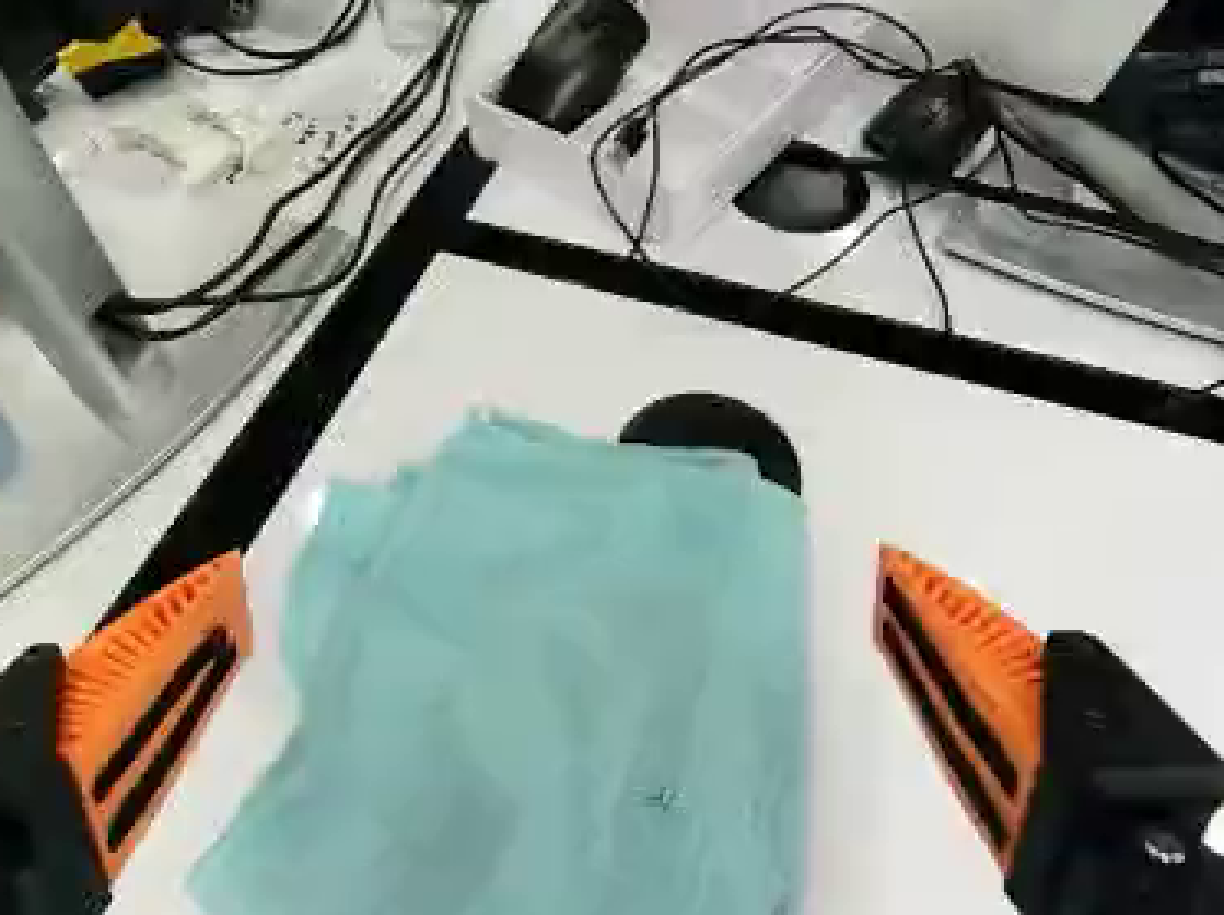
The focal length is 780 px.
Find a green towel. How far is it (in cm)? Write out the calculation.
Location: (516, 857)
Endpoints: (283, 755), (801, 822)
Apparent span = sqrt((801 - 283)**2 + (822 - 755)**2) = 522 px
Real span ~ 18.1 cm
Depth = focal length * real span / apparent span = 780 * 18.1 / 522 = 27.0 cm
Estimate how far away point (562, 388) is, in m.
0.387
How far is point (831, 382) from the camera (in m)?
0.389
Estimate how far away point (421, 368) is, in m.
0.397
